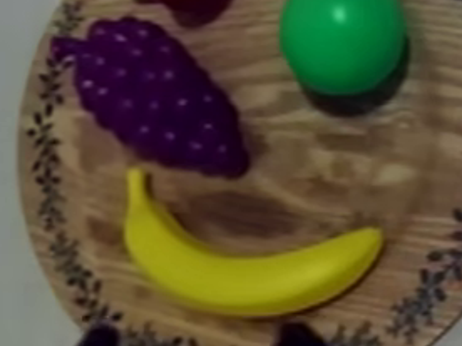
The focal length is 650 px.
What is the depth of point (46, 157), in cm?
43.7
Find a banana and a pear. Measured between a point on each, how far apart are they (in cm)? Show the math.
Banana: at (246, 274), depth ≈ 33.4 cm
Pear: at (345, 27), depth ≈ 29.6 cm
Offset in the image plane ≈ 12.9 cm
Depth offset = 33.4 - 29.6 = 3.8 cm
Total distance = sqrt(offset in the image plane^2 + depth offset^2) = sqrt(12.9^2 + 3.8^2) = 13.4 cm
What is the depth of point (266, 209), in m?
0.37
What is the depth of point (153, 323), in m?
0.39
